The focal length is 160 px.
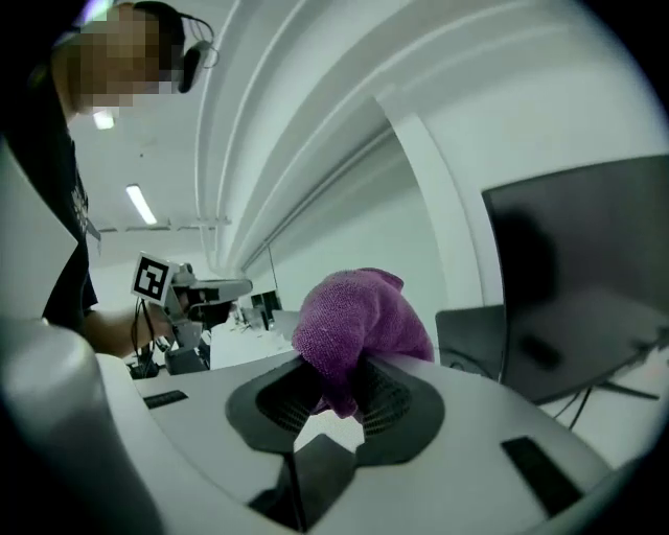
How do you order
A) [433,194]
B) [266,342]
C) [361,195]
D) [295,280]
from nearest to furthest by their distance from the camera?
[433,194], [361,195], [266,342], [295,280]

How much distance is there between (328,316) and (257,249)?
7.363 ft

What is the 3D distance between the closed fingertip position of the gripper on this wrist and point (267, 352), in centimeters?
112.7

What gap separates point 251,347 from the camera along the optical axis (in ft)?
3.607

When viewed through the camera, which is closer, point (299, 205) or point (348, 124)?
point (348, 124)

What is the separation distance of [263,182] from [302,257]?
0.682m

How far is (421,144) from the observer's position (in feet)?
1.205

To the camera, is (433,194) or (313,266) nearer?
(433,194)

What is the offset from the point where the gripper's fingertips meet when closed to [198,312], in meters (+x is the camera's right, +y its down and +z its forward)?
(-0.253, 0.032, 0.125)

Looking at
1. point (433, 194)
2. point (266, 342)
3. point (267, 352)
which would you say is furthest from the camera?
point (266, 342)

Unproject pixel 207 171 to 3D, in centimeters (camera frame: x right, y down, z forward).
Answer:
(-95.7, -70.1, 85.9)

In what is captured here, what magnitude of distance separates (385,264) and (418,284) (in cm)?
18.8

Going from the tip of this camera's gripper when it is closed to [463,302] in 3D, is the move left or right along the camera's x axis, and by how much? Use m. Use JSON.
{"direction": "right", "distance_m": 0.346}

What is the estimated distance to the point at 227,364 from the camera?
32.67 inches

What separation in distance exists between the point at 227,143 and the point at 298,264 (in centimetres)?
104.7

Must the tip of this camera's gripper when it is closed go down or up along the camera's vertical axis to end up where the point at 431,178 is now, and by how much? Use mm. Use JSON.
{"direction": "up", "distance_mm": 305}

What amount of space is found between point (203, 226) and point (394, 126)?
1.949 m

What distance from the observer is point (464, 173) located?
0.329 meters

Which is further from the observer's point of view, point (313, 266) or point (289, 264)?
point (289, 264)

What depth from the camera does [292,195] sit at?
105.7 cm

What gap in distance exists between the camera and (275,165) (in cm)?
95.1

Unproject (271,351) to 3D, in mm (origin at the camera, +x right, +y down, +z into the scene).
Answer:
(-464, 589, 977)

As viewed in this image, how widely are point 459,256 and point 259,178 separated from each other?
1.290 meters

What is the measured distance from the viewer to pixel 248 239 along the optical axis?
178.2 cm

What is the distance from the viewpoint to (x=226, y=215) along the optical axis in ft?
4.483

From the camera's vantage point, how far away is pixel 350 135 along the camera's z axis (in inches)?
25.04

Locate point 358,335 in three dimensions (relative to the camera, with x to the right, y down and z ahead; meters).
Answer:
(0.012, 0.040, 0.087)
